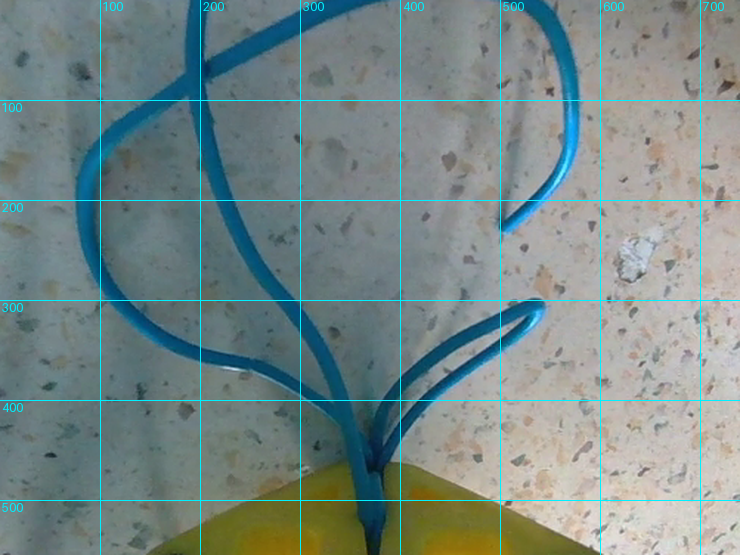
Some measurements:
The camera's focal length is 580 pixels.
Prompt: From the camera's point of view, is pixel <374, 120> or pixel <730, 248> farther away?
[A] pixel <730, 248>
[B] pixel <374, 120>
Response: [A] pixel <730, 248>

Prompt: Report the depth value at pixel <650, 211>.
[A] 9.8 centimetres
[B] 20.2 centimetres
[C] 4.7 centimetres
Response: [A] 9.8 centimetres

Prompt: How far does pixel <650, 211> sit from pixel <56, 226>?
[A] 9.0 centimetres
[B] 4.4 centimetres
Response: [A] 9.0 centimetres

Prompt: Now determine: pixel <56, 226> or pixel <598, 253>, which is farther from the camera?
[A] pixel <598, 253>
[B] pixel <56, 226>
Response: [A] pixel <598, 253>

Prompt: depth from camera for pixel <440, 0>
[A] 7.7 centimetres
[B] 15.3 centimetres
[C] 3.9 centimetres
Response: [A] 7.7 centimetres

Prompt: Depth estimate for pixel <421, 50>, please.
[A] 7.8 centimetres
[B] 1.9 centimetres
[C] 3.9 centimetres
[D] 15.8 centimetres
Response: [A] 7.8 centimetres

